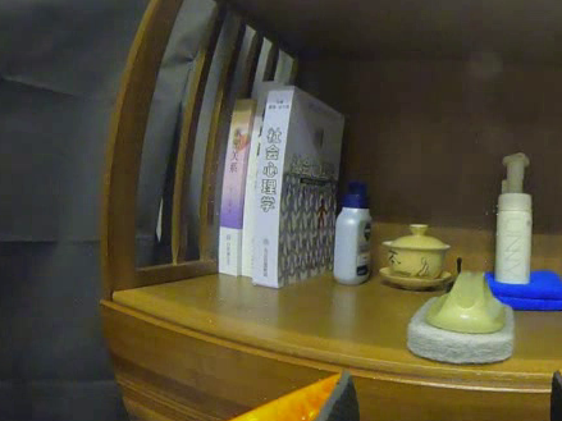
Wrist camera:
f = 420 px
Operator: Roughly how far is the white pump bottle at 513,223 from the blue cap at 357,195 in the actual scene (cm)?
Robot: 19.5
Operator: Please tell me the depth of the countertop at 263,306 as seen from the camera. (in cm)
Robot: 38.4
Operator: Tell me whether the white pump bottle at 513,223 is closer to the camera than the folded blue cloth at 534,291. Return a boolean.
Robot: false
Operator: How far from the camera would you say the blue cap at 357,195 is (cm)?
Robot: 50.0
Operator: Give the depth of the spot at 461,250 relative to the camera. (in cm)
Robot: 55.3
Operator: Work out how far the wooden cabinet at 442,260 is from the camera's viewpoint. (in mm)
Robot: 467
